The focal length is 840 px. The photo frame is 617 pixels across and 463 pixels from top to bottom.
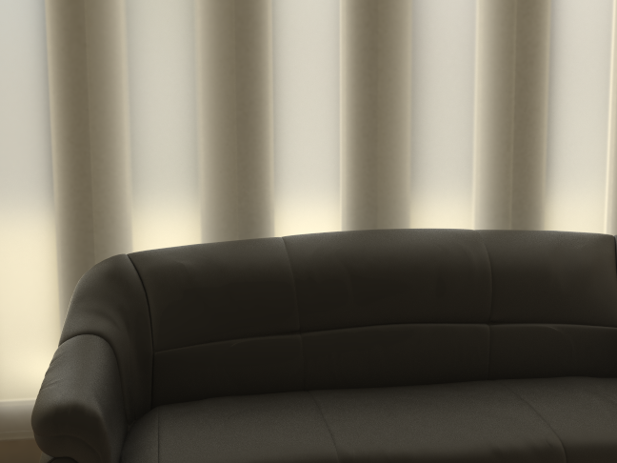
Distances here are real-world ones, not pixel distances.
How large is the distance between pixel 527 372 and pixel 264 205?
3.71 feet

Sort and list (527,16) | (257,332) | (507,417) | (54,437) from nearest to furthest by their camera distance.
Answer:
(54,437), (507,417), (257,332), (527,16)

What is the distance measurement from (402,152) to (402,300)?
2.11 feet

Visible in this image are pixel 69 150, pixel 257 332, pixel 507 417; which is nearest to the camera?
pixel 507 417

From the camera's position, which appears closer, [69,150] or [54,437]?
[54,437]

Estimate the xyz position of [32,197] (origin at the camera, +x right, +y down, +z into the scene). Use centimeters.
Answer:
(-103, -13, 310)

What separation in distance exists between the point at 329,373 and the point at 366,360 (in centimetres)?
13

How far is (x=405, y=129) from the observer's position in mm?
3297

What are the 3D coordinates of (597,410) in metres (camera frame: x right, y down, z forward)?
(0.88, 0.54, 2.69)

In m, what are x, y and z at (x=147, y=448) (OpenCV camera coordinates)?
(-0.47, 0.63, 2.46)

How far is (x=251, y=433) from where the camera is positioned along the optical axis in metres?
2.50

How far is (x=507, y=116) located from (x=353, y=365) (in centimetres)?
118

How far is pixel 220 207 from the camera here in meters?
3.23

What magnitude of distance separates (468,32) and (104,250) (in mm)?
1631

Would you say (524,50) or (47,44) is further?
(524,50)

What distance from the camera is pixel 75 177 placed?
3112 millimetres

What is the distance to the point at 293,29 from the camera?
10.3 feet

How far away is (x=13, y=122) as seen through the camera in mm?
3035

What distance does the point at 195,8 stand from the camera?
3.07 metres

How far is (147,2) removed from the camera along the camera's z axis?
9.97 feet

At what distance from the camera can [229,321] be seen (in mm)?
2878

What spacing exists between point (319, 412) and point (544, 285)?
973 millimetres

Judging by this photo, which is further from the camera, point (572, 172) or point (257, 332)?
point (572, 172)
